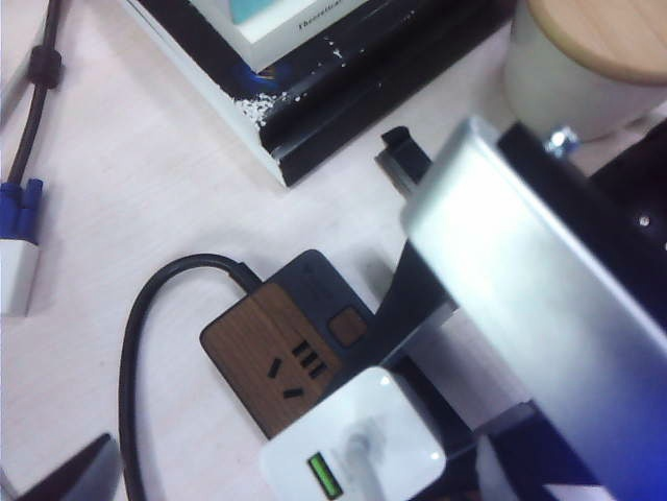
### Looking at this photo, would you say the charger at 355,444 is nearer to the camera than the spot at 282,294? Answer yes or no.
yes

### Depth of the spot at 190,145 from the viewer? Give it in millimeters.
284 mm

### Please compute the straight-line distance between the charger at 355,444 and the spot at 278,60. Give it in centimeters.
19.0 cm

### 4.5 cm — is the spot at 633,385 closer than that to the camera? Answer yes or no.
no

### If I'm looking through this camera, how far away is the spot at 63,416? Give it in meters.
0.239 m

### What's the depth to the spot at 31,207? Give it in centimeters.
26.1 cm

